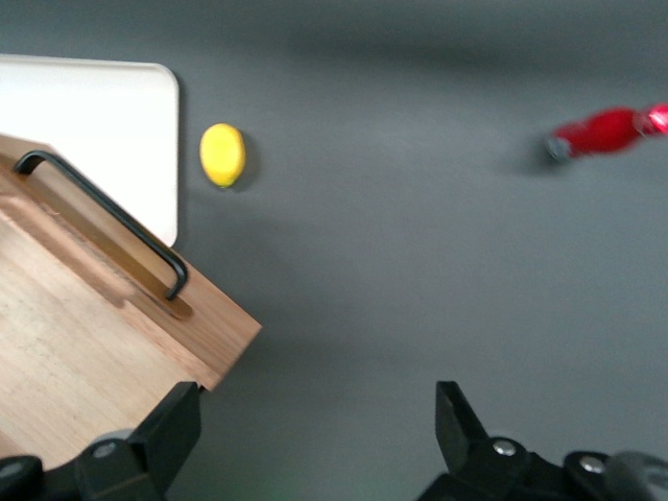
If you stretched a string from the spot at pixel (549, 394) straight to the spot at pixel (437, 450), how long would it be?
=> ~19.6 cm.
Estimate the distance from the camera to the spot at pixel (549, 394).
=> ~62.1 cm.
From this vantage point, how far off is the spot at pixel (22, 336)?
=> ~26.4 cm.
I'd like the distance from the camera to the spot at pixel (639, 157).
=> ~56.8 cm.
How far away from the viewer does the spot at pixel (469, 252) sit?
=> ~59.1 cm.
